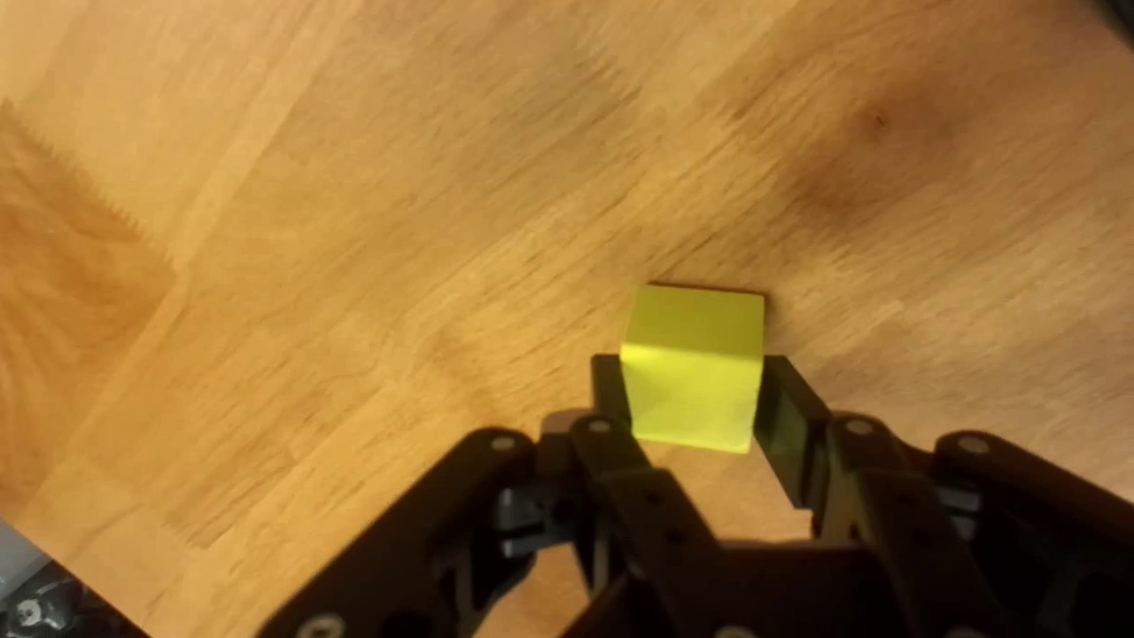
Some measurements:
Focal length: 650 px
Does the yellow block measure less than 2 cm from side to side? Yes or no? No.
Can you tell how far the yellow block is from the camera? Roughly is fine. 16 cm.
